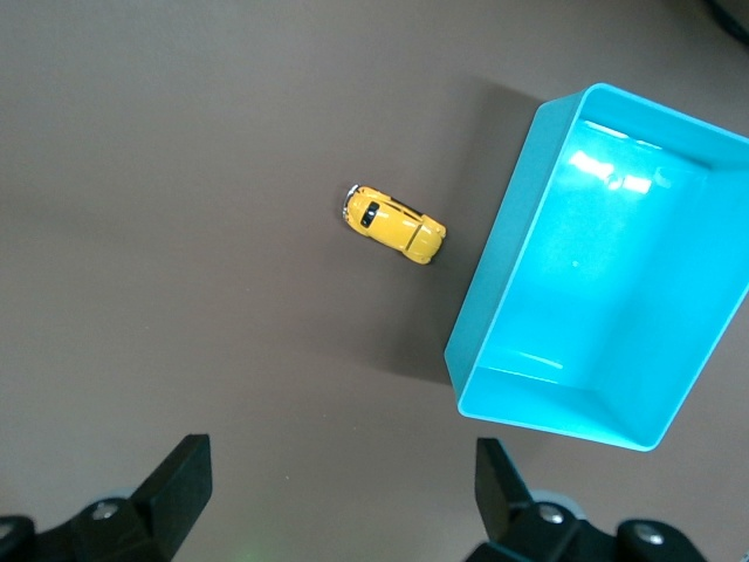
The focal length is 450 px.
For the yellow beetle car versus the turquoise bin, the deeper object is the turquoise bin.
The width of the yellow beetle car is 43 millimeters.
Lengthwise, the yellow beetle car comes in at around 109 millimeters.
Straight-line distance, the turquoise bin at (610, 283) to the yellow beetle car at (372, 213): 301 millimeters.
